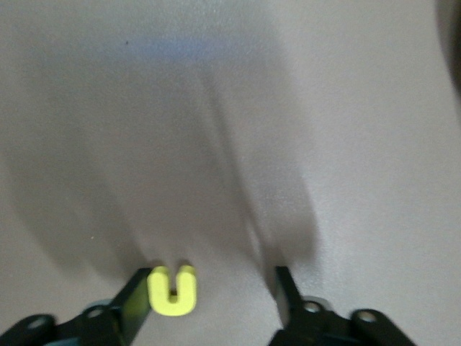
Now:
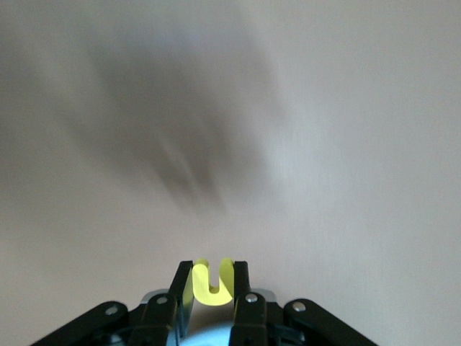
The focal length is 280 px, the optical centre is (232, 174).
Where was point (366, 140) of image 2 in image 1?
out of view
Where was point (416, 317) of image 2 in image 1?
out of view
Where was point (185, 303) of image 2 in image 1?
on the gripper
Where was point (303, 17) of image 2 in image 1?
out of view
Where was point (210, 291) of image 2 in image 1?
moved
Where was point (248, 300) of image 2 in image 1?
on the gripper
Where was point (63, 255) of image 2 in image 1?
out of view
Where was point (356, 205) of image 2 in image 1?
out of view
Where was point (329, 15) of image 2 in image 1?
out of view
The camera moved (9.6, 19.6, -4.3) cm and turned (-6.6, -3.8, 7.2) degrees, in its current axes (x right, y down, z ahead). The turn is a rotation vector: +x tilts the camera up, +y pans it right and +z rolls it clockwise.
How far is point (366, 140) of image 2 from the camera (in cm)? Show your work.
Same point in image 1: out of view, so can't triangulate
Estimated depth ≈ 22.3 cm
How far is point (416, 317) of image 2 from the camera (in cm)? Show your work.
Same point in image 1: out of view, so can't triangulate
Estimated depth ≈ 26.1 cm
